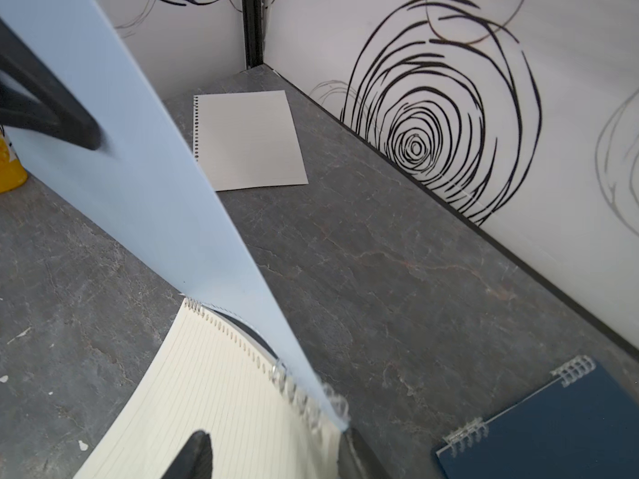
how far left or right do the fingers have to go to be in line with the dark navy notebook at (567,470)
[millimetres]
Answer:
Close to 261 millimetres right.
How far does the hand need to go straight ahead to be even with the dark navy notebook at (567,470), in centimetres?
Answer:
Approx. 10.9 centimetres.
